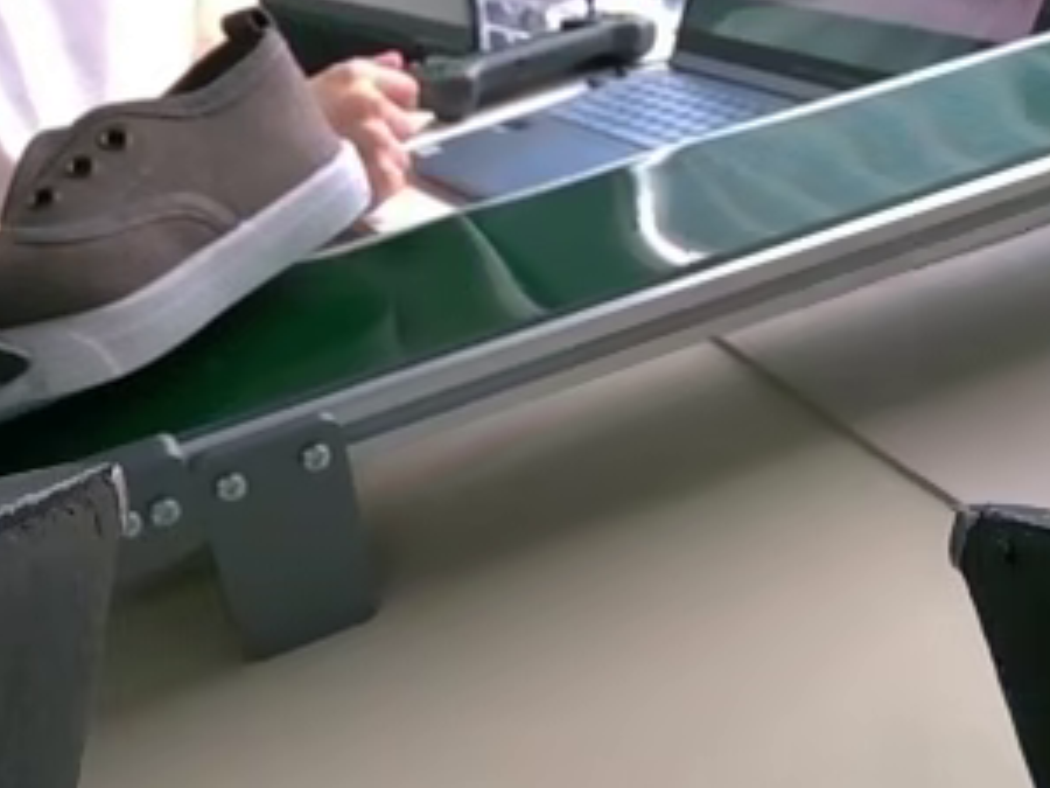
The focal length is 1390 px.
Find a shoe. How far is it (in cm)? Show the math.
Pixel: (152, 211)
Edge pixels: (39, 141), (171, 348)
Span in pixels = sqrt((171 - 39)^2 + (348 - 141)^2) = 246 px
Actual span: about 6.6 cm
Distance from the camera = focal length * actual span / span in pixels = 1390 * 6.6 / 246 = 37.3 cm
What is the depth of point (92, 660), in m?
0.098
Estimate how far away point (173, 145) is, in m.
0.370
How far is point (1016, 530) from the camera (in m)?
0.098
